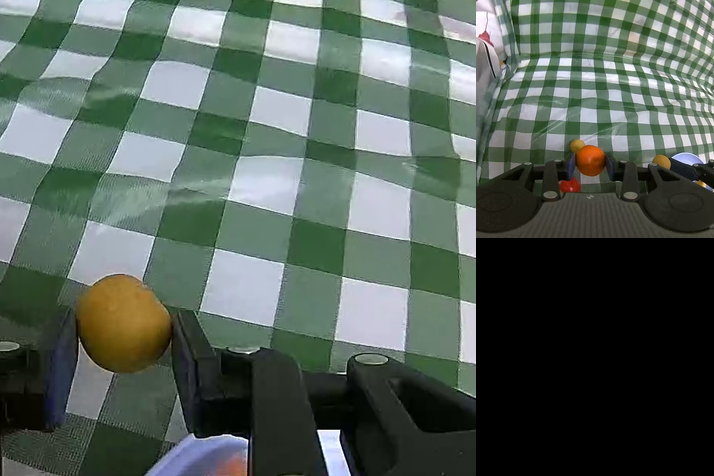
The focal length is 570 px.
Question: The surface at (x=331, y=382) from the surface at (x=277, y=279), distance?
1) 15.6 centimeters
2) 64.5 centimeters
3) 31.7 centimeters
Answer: 1) 15.6 centimeters

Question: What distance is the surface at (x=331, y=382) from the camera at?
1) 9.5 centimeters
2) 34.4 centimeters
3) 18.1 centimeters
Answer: 1) 9.5 centimeters

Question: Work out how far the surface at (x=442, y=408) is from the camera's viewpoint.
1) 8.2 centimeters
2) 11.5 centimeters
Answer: 1) 8.2 centimeters

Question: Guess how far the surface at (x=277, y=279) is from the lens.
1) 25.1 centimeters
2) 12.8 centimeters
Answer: 1) 25.1 centimeters

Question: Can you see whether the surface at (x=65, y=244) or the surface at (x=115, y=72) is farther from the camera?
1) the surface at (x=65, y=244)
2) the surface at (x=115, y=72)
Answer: 2) the surface at (x=115, y=72)

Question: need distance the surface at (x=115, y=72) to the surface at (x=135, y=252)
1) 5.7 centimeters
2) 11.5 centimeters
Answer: 2) 11.5 centimeters

